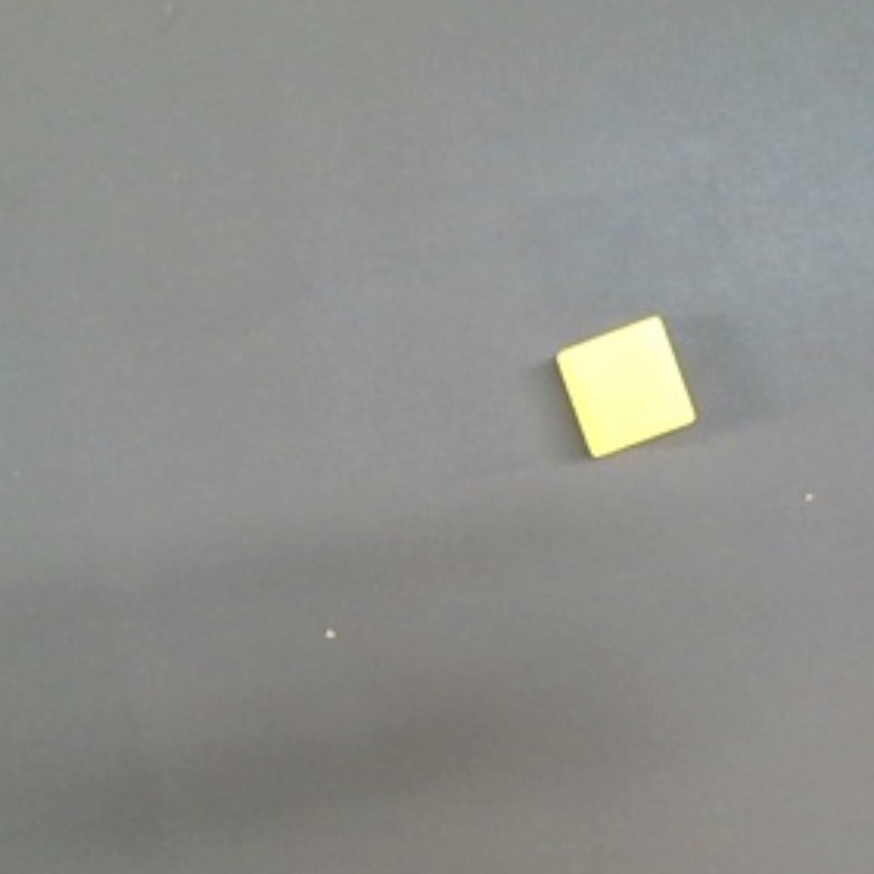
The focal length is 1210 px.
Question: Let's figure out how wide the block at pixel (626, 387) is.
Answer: 0.052 m

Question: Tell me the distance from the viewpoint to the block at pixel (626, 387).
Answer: 0.532 m

